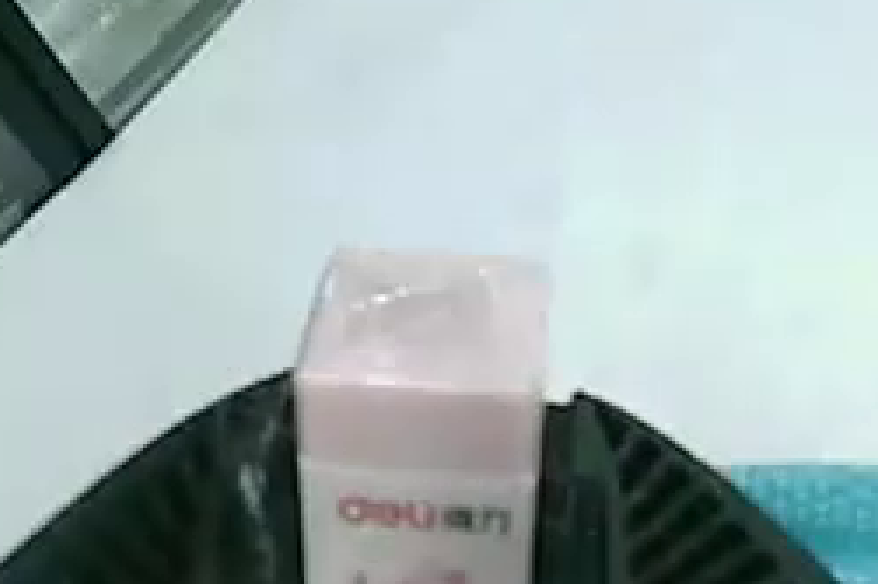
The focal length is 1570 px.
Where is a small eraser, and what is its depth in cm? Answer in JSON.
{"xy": [425, 529], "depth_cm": 13.1}
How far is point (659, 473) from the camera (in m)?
0.123
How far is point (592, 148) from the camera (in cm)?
47.4
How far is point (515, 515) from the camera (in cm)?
13.0
